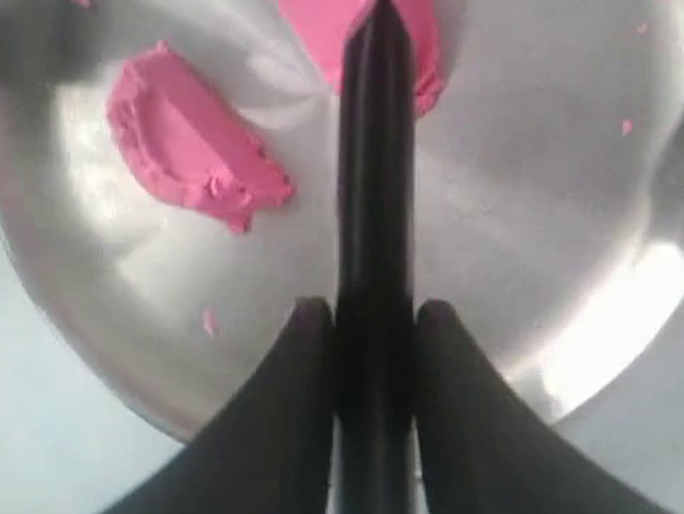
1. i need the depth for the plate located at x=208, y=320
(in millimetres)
253 millimeters
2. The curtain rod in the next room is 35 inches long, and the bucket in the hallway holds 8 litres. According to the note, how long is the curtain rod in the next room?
35 inches
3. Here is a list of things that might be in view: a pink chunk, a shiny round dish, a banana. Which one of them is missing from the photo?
Banana
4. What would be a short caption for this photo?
Pink pieces in a metal dish
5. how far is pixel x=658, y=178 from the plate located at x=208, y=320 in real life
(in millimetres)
160 millimeters
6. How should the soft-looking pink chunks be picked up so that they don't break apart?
Gently, with a light grip
